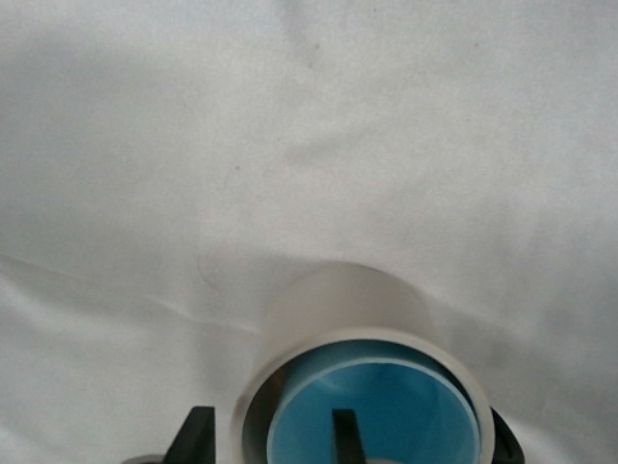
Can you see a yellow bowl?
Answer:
nope
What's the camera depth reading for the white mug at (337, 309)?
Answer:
approx. 188 millimeters
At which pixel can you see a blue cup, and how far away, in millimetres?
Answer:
(414, 425), 209 millimeters
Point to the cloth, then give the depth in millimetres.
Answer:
(147, 142), 230 millimeters
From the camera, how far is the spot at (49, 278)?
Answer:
approx. 246 millimeters
